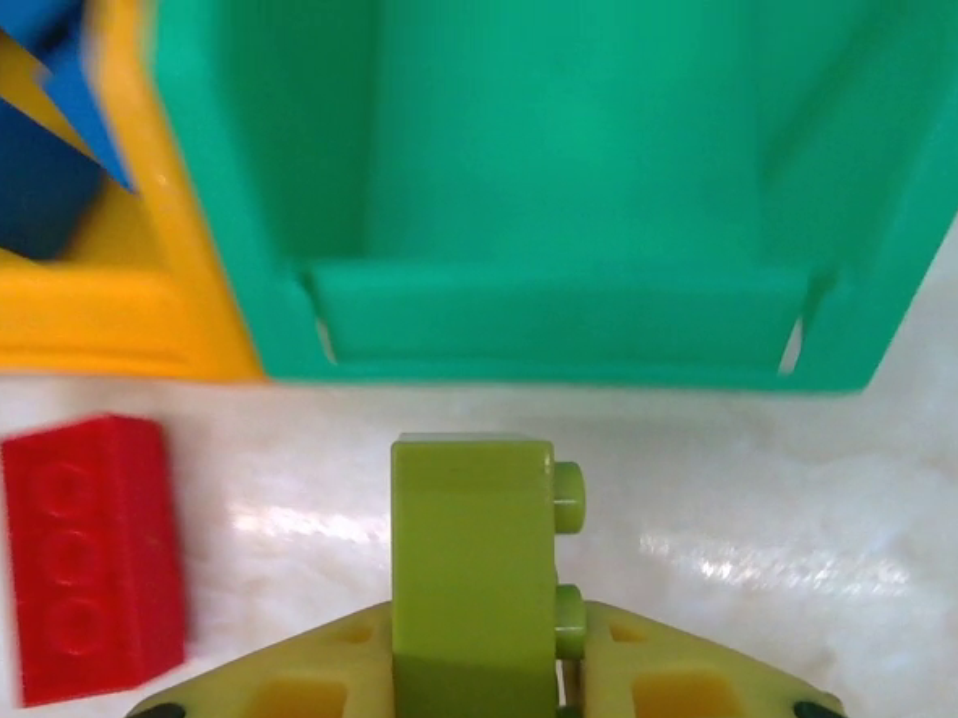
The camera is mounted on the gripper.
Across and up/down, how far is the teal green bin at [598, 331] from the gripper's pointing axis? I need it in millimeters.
To center the teal green bin at [598, 331] on the tool axis, the gripper moves 24 mm right and 31 mm up.
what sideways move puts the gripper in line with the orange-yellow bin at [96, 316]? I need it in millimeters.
Roughly 79 mm left for the orange-yellow bin at [96, 316].
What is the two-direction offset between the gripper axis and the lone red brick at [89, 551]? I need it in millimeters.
To center the lone red brick at [89, 551] on the tool axis, the gripper moves 90 mm left and 25 mm down.
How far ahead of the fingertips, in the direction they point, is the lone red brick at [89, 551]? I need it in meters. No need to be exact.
The lone red brick at [89, 551] is 0.05 m ahead.
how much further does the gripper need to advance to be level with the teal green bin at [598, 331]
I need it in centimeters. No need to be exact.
Looks like 4 cm.
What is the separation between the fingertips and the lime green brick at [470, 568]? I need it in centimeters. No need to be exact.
roughly 2 cm
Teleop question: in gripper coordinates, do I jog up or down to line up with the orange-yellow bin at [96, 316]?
In gripper coordinates, the vertical direction toward the orange-yellow bin at [96, 316] is up.
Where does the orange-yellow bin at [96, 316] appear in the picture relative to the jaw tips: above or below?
In the picture, the orange-yellow bin at [96, 316] is above the jaw tips.
